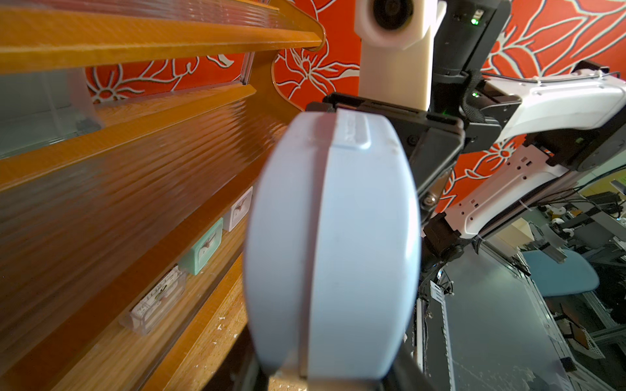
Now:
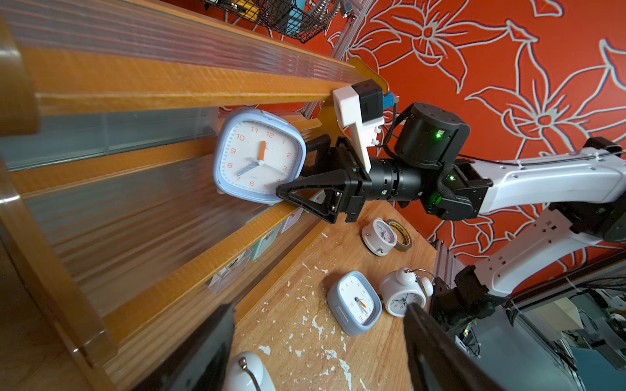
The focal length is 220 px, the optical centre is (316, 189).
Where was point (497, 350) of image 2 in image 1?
[466, 281]
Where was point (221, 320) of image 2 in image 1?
on the gripper
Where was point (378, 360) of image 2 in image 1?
hidden
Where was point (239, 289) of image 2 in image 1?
[184, 314]
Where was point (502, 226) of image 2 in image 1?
[461, 164]
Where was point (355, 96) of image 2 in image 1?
moved
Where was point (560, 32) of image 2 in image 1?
out of view
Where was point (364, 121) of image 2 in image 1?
moved
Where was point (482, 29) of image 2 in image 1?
out of view
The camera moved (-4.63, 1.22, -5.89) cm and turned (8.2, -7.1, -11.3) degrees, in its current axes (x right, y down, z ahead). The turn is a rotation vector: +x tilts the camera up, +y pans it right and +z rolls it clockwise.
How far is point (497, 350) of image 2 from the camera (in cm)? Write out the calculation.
In image 1: (466, 281)
Lens distortion: small, but non-square pixels can throw off triangulation
Depth ≈ 57.9 cm
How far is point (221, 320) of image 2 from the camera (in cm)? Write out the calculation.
In image 1: it moves with the camera, so can't triangulate
Depth ≈ 8.4 cm
